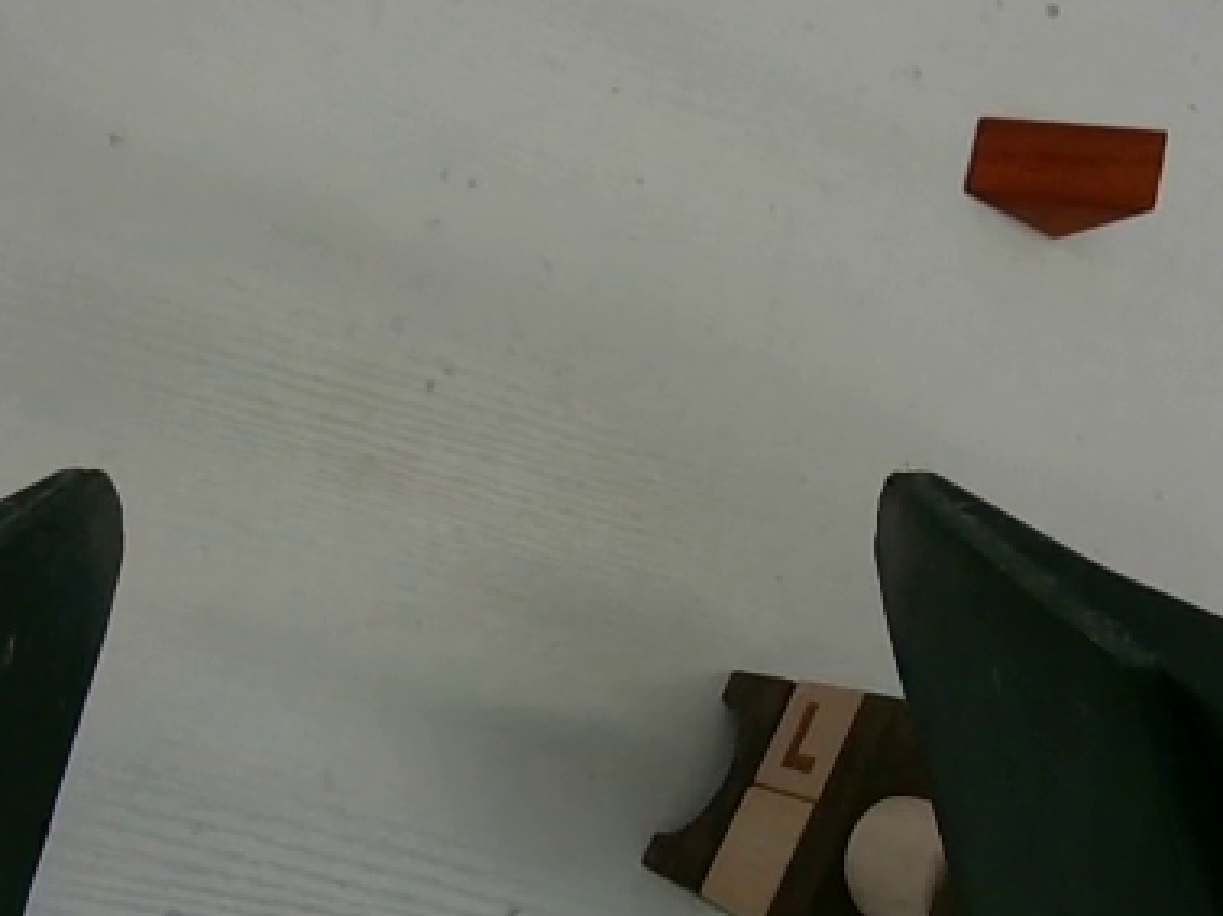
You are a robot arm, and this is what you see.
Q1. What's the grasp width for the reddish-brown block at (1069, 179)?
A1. 3.7 cm

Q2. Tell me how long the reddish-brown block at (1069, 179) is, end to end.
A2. 5.9 cm

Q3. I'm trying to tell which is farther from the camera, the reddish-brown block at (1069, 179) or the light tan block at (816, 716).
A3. the reddish-brown block

